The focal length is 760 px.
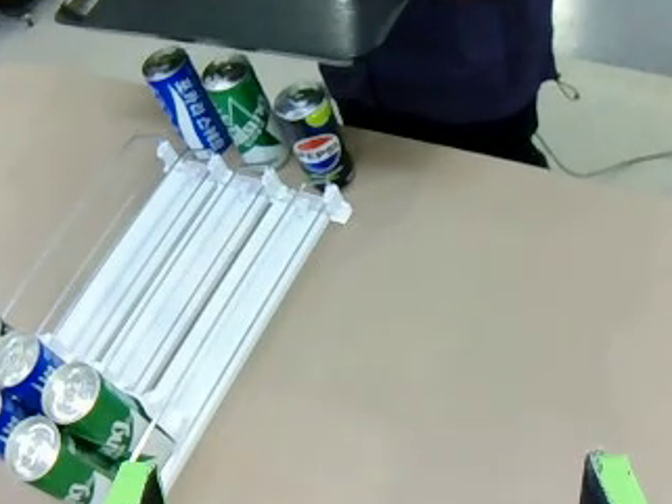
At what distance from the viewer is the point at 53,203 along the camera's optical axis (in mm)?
892

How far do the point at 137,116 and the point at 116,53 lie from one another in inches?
67.93

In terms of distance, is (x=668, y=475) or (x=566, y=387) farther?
(x=566, y=387)

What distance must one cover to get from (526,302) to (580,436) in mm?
131

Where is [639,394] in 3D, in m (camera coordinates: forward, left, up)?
(0.570, -0.242, -0.116)

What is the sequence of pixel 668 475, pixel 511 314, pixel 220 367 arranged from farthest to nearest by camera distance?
pixel 220 367
pixel 511 314
pixel 668 475

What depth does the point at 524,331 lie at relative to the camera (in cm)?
62.9

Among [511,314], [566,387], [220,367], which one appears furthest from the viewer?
[220,367]

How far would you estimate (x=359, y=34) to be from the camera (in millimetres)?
622

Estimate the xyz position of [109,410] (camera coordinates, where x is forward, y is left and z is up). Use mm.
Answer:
(559, 174, -122)

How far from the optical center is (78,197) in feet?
2.900

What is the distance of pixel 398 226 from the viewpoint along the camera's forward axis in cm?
72.6

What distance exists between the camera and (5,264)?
0.857 m

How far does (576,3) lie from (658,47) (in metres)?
0.309

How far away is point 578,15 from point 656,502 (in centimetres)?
186.9

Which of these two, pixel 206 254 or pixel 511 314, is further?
pixel 206 254

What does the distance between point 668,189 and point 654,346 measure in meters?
1.235

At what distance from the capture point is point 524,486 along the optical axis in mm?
557

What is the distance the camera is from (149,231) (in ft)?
2.650

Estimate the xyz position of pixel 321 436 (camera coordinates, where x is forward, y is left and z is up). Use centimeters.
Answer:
(63.0, 1.3, -15.5)

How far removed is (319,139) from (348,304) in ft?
0.515

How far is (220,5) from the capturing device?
27.62 inches
